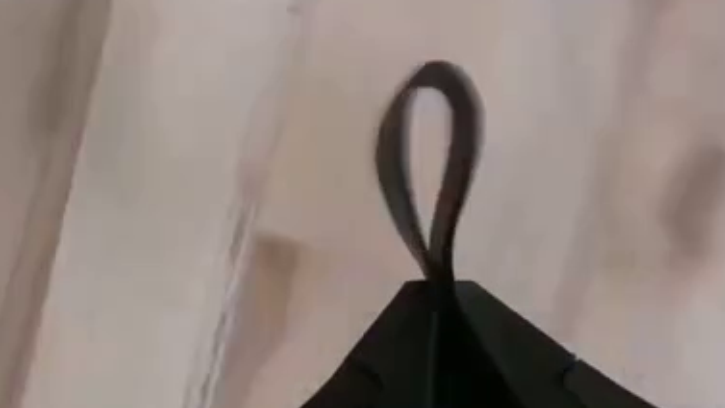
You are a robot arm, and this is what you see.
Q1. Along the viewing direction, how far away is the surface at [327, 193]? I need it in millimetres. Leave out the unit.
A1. 151

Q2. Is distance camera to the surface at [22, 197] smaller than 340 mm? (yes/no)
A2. Yes

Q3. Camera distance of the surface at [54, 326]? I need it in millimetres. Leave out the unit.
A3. 150

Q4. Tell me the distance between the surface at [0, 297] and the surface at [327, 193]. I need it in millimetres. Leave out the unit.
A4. 80

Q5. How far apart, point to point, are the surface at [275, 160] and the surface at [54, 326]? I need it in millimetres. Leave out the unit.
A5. 65

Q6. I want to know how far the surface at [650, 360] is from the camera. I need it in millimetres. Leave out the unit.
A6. 165

